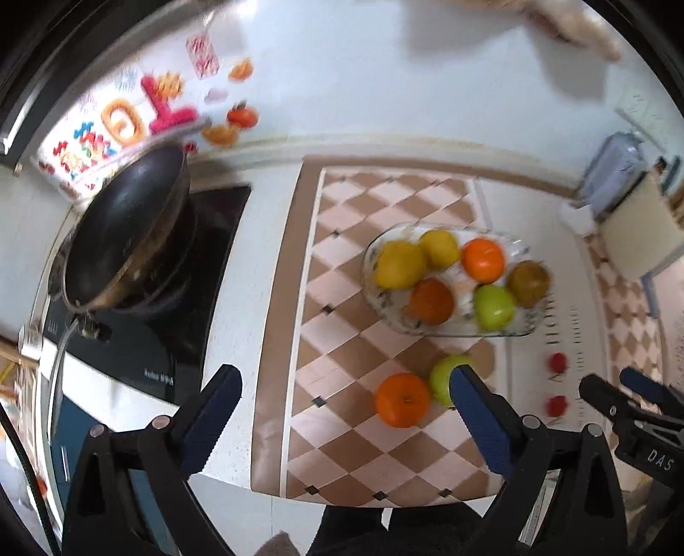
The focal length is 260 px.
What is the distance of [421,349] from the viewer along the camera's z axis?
31.6 centimetres

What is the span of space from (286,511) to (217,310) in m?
1.04

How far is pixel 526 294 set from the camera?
27.3cm

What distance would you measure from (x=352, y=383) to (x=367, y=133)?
41.4cm

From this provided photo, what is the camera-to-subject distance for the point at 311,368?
1.041 feet

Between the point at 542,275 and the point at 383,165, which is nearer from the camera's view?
the point at 542,275

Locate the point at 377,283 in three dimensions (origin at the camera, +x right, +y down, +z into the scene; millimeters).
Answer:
(41, -9, 322)

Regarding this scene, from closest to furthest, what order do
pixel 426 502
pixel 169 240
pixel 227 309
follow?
1. pixel 426 502
2. pixel 169 240
3. pixel 227 309

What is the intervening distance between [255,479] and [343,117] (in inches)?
22.49

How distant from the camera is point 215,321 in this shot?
35.0 centimetres

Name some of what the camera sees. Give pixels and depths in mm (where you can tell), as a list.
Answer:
- glass dish (371, 274)
- loose green apple (443, 377): 259 mm
- black cooktop (171, 342): 337 mm
- pale cutting board (641, 231)
- dark frying pan (128, 231): 362 mm

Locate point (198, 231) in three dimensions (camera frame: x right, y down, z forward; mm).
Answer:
(-265, -108, 414)

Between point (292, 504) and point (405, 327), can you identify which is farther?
point (292, 504)

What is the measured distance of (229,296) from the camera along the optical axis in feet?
1.19

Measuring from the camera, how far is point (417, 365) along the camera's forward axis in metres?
0.31

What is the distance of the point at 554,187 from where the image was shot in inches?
16.11

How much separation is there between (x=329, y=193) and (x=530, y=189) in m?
0.41

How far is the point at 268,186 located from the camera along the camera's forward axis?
1.457ft
